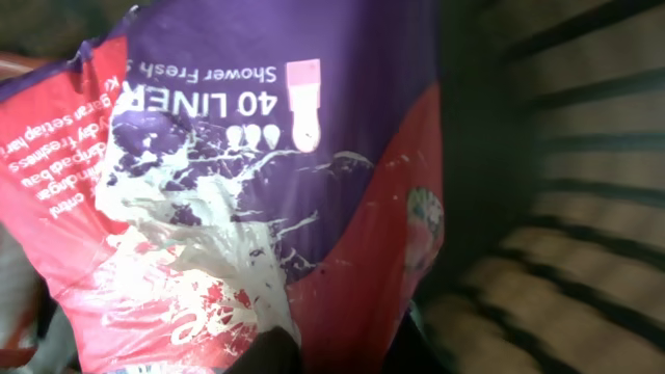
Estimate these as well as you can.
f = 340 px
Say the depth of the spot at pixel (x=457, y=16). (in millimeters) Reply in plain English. Along the camera's viewing axis, the spot at pixel (x=457, y=16) is 218 millimeters out.
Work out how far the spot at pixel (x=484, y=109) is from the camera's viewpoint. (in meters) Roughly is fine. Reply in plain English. Looking through the camera, the spot at pixel (x=484, y=109) is about 0.24 meters away.
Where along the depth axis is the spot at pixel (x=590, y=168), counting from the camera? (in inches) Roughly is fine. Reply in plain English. Seen from the camera, the spot at pixel (x=590, y=168) lies at a depth of 8 inches.
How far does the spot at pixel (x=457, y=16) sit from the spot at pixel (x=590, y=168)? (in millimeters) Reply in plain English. The real-world distance between the spot at pixel (x=590, y=168) and the spot at pixel (x=457, y=16) is approximately 124 millimeters.
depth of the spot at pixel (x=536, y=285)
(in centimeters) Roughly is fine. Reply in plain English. Seen from the camera, the spot at pixel (x=536, y=285) lies at a depth of 19 centimeters.
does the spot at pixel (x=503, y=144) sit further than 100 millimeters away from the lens yes
